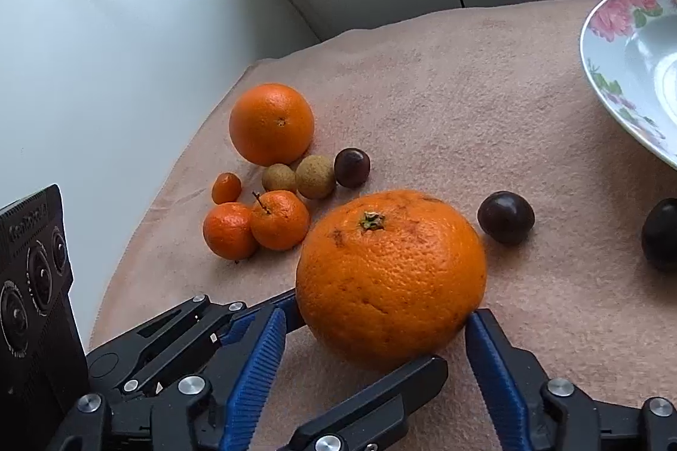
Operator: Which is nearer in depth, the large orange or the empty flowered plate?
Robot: large orange
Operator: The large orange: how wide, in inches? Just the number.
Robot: 2.7
